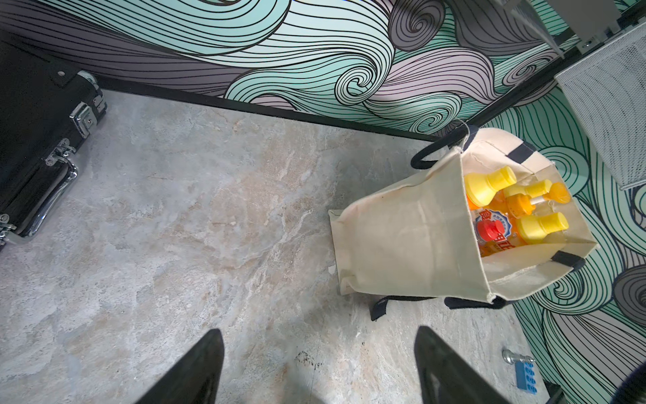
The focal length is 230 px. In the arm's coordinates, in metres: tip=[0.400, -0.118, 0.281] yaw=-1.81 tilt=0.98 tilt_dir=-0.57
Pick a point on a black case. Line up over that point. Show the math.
Black case: pixel (52, 103)
Where the gripper would land: (233, 324)
Error right in the image ~ -0.241 m
Error up in the image ~ 0.218 m
Image right, in the arm's axes = (cos(yaw), sin(yaw)) = (cos(-1.81), sin(-1.81)) = (-0.237, -0.972)
Image up, in the arm's axes = (-sin(yaw), cos(yaw)) = (0.972, -0.237)
Move = error right * image right + error up * image up = -0.241 * (-0.237, -0.972) + 0.218 * (0.972, -0.237) = (0.269, 0.183) m
Target = tip + move = (0.400, -0.118) + (0.269, 0.183) = (0.669, 0.065) m
Length of the move = sqrt(0.269**2 + 0.183**2) = 0.325 m
Lined up to begin with (within 0.02 m)? 0.325 >= 0.02, so no
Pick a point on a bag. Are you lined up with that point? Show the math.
Bag: pixel (404, 233)
Where the gripper would land: (233, 324)
Error right in the image ~ 0.172 m
Error up in the image ~ 0.097 m
Image right, in the arm's axes = (cos(yaw), sin(yaw)) = (cos(-1.81), sin(-1.81)) = (-0.237, -0.972)
Image up, in the arm's axes = (-sin(yaw), cos(yaw)) = (0.972, -0.237)
Move = error right * image right + error up * image up = 0.172 * (-0.237, -0.972) + 0.097 * (0.972, -0.237) = (0.054, -0.190) m
Target = tip + move = (0.400, -0.118) + (0.054, -0.190) = (0.454, -0.308) m
Length of the move = sqrt(0.054**2 + (-0.190)**2) = 0.198 m
Lined up (within 0.02 m)? 0.198 >= 0.02, so no
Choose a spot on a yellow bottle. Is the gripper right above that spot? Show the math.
Yellow bottle: pixel (483, 186)
Where the gripper would land: (233, 324)
Error right in the image ~ 0.319 m
Error up in the image ~ 0.180 m
Image right, in the arm's axes = (cos(yaw), sin(yaw)) = (cos(-1.81), sin(-1.81)) = (-0.237, -0.972)
Image up, in the arm's axes = (-sin(yaw), cos(yaw)) = (0.972, -0.237)
Move = error right * image right + error up * image up = 0.319 * (-0.237, -0.972) + 0.180 * (0.972, -0.237) = (0.099, -0.353) m
Target = tip + move = (0.400, -0.118) + (0.099, -0.353) = (0.499, -0.471) m
Length of the move = sqrt(0.099**2 + (-0.353)**2) = 0.367 m
Lined up (within 0.02 m)? 0.367 >= 0.02, so no
